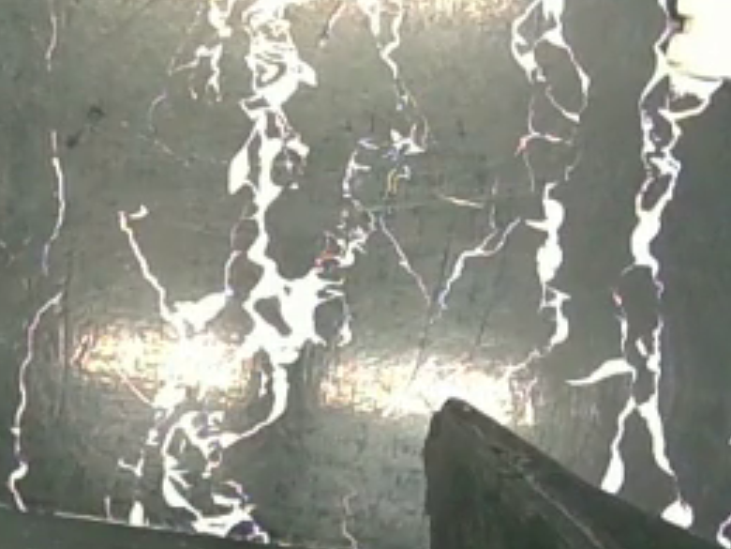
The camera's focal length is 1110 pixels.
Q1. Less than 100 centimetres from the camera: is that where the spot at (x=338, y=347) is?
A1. yes

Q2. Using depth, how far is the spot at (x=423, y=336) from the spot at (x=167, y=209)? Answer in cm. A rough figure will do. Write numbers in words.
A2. eleven centimetres

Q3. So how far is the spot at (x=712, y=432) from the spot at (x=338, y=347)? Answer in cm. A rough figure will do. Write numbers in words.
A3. fourteen centimetres

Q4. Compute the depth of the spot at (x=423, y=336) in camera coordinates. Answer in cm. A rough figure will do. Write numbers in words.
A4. forty-two centimetres

